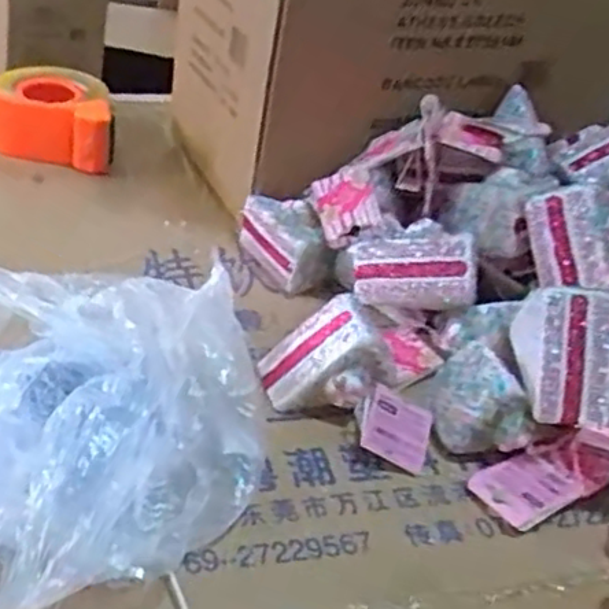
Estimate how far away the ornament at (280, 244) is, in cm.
71.1
